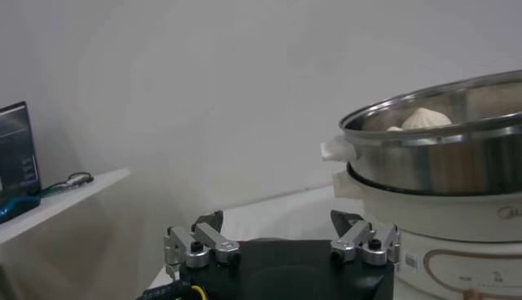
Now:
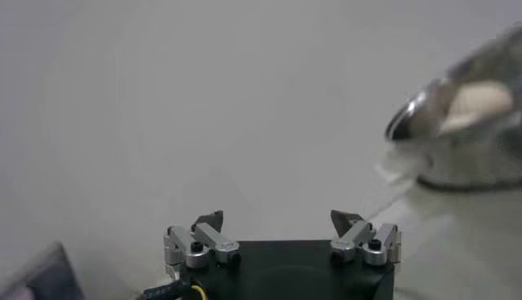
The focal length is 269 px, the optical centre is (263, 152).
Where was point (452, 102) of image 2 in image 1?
[409, 116]
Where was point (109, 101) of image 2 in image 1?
out of view
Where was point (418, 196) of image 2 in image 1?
[341, 179]
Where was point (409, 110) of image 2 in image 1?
[370, 110]
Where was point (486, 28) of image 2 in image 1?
[476, 67]
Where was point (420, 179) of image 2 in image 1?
[349, 167]
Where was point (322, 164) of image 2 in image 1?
[288, 130]
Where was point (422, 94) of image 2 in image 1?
[389, 100]
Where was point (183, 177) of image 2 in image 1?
[159, 93]
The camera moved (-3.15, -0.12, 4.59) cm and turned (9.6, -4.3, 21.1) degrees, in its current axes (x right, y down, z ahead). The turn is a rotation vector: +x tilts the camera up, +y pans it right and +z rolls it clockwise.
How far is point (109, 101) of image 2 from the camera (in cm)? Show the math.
Same point in image 1: out of view, so can't triangulate
Depth by eye ≈ 70.1 cm
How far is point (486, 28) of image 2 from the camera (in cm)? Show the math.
Same point in image 1: (476, 67)
Lens distortion: small
Without the rotation = (476, 67) rotated by (-9.6, 4.3, -21.1) degrees = (458, 37)
Parallax in x = 458 − 486 = -28 px
Pixels from centre = 458 − 263 = 195 px
Depth = (focal length × move right − pixels from centre × move ahead) ÷ parallax = (269 × (-3.15) − 195 × 4.59) ÷ (-28) = (-847.35 − 895.05) ÷ (-28) = -1742.4 ÷ (-28) = 62.2 cm
